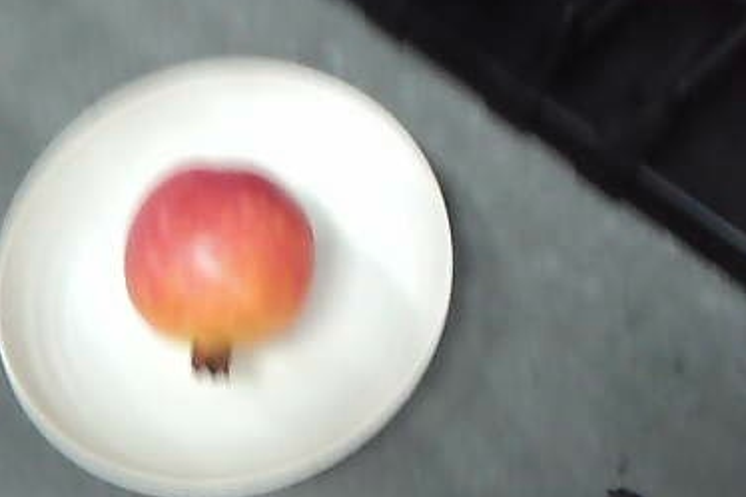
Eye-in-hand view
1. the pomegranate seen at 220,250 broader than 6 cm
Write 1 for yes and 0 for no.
1
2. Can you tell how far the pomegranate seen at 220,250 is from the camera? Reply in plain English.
That's 34.0 cm.
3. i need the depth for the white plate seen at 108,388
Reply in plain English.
Roughly 39.1 cm.
